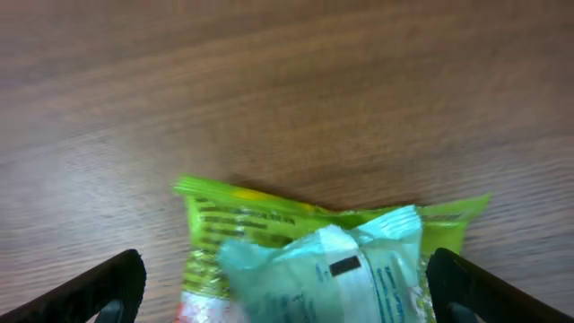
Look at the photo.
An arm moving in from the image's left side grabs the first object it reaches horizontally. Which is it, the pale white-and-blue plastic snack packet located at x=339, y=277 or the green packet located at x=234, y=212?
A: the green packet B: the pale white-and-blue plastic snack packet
A
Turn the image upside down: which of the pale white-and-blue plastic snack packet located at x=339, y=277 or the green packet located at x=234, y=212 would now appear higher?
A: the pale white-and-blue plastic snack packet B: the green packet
A
